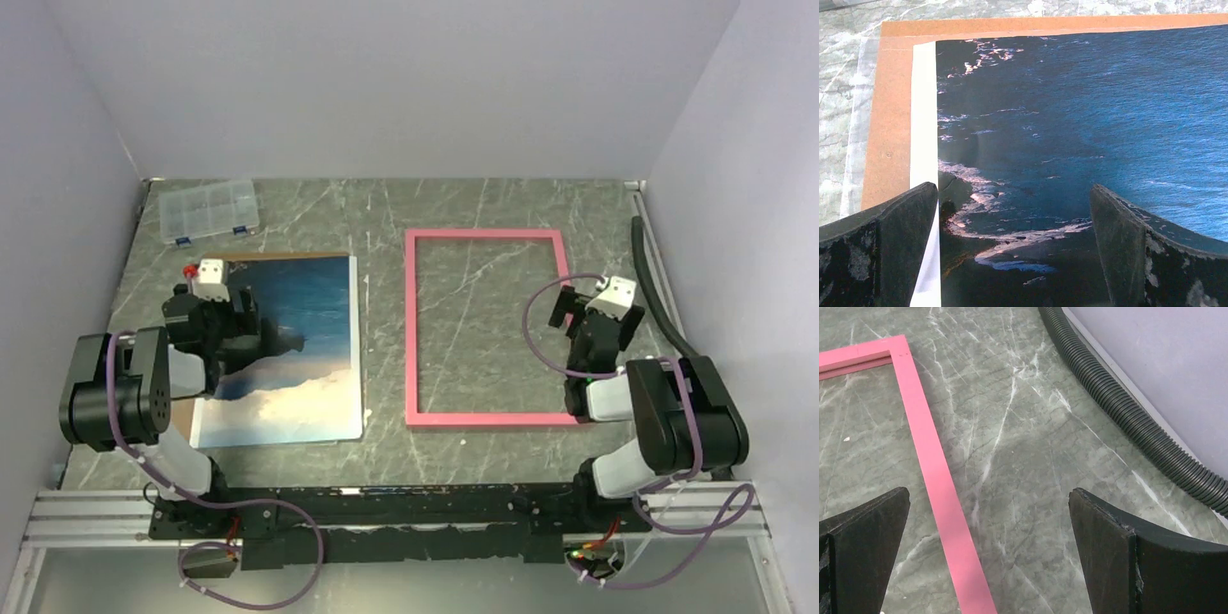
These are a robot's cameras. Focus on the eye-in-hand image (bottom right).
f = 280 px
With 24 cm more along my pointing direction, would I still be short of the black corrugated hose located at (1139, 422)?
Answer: No
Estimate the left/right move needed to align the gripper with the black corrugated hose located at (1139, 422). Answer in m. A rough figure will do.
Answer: Should be 0.13 m to the right.
